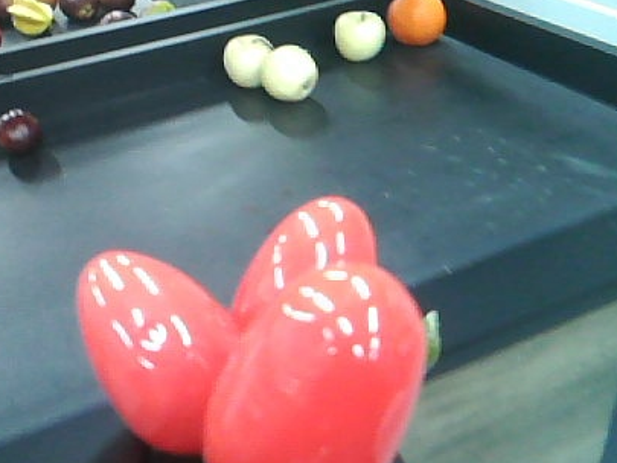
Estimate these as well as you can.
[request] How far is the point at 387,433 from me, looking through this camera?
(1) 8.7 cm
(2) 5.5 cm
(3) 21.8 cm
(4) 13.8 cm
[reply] 1
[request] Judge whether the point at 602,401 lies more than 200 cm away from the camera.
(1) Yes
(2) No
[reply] 2
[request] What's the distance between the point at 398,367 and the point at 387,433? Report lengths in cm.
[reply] 0.8 cm
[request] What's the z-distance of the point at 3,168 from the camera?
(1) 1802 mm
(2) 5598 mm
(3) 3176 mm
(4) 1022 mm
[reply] 4
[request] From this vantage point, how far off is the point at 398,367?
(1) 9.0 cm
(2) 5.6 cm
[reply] 1
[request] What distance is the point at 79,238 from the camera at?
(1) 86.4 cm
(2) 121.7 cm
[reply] 1
